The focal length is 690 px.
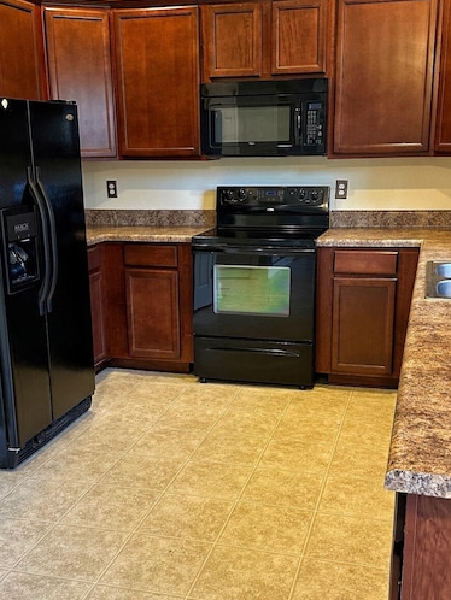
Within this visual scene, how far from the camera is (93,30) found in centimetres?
416

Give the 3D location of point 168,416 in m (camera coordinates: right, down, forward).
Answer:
(-0.31, 0.62, 3.67)

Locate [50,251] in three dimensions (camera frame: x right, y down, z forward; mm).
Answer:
(-808, -223, 3204)

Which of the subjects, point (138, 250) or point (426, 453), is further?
point (138, 250)

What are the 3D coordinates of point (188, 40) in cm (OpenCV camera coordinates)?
(-21, -149, 409)

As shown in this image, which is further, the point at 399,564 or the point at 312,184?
the point at 312,184

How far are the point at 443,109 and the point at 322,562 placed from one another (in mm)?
2560

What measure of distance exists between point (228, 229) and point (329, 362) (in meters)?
1.07

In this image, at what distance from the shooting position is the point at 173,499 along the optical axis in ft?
9.12

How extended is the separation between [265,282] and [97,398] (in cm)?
118

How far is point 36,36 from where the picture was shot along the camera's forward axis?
4003mm

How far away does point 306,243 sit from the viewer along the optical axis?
12.9 ft

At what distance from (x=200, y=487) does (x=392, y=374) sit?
1.54 m

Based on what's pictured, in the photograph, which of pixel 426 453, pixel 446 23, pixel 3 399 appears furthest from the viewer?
pixel 446 23

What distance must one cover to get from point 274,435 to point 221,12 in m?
2.38

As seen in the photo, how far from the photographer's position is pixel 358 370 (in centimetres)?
398

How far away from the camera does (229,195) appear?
445 centimetres

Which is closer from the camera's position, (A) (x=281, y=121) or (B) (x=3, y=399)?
(B) (x=3, y=399)

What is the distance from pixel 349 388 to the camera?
4054 mm

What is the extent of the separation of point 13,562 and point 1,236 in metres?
1.32

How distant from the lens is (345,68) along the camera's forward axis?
12.9 feet

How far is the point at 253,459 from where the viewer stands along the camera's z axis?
314cm

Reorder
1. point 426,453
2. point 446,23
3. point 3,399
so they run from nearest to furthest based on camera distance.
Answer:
1. point 426,453
2. point 3,399
3. point 446,23
